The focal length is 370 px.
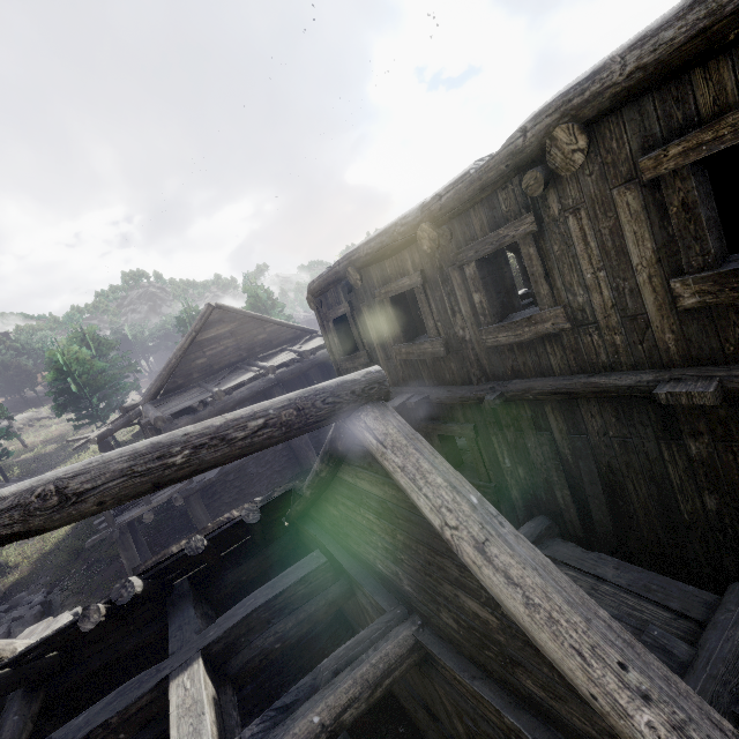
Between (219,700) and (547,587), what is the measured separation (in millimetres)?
4496

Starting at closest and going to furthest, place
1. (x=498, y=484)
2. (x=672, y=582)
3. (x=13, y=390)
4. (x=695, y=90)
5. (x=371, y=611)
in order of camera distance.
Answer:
1. (x=695, y=90)
2. (x=672, y=582)
3. (x=371, y=611)
4. (x=498, y=484)
5. (x=13, y=390)

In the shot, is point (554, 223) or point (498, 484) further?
point (498, 484)

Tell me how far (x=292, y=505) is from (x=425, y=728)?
4.75m

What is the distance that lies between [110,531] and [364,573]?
10.6 m

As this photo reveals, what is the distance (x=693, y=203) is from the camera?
10.1 ft

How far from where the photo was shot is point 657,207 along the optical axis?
332 centimetres

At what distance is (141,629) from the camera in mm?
6648

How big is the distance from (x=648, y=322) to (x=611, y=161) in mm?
1599

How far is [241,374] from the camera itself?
15.9 metres

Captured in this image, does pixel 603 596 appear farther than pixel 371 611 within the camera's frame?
No

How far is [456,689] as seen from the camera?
147 inches

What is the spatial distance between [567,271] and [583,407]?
167 centimetres

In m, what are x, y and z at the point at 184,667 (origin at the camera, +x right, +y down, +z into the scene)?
(-2.35, 3.79, 4.69)

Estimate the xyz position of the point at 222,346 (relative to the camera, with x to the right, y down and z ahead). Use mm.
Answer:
(-6749, -1032, 16938)

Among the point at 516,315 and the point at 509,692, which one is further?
the point at 516,315

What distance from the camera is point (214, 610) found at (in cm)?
734

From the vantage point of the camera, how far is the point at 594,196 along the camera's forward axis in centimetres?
367

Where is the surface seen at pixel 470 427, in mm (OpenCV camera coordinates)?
(1724, 995, 6305)

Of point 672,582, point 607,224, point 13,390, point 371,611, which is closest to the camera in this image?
point 607,224

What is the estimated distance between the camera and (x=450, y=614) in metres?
3.57

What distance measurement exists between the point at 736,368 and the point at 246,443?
4453 millimetres

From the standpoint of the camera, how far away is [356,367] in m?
8.82
